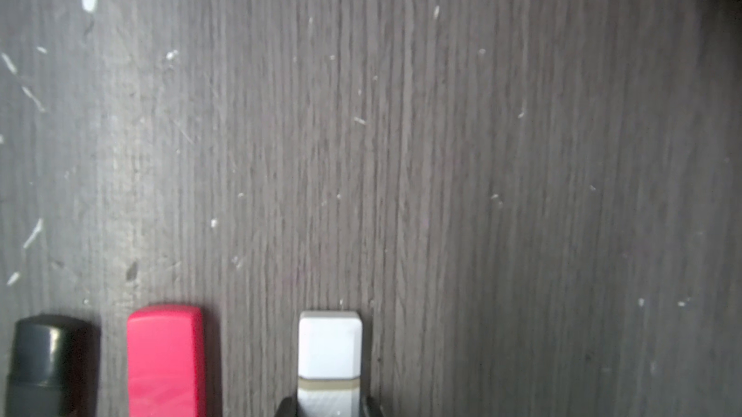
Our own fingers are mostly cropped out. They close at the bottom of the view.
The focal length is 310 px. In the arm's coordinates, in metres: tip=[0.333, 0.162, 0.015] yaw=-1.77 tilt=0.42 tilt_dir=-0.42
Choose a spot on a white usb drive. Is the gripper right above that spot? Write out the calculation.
White usb drive: pixel (328, 362)
Going straight down, the gripper lands at: (335, 411)
Gap right in the image ≈ -0.003 m
Gap up in the image ≈ 0.017 m
Image right, in the arm's axes = (cos(yaw), sin(yaw)) = (cos(-1.77), sin(-1.77)) = (-0.198, -0.980)
Image up, in the arm's axes = (-sin(yaw), cos(yaw)) = (0.980, -0.198)
Move = gap right × image right + gap up × image up = -0.003 × (-0.198, -0.980) + 0.017 × (0.980, -0.198) = (0.017, 0.000) m
New position = tip + move = (0.333, 0.162) + (0.017, 0.000) = (0.350, 0.162) m
Length of the move = √(0.017² + 0.000²) = 0.017 m
Lined up (within 0.02 m)? 0.017 < 0.02, so yes
